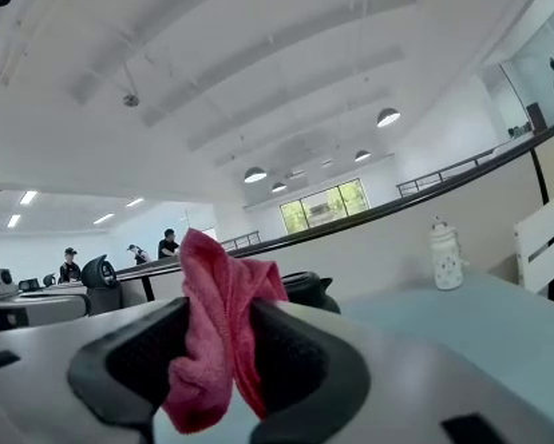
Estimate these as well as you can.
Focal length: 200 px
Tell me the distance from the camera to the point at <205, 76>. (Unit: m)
2.71 m
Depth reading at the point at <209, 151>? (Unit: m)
4.74 m
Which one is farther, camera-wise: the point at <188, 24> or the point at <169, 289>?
the point at <188, 24>
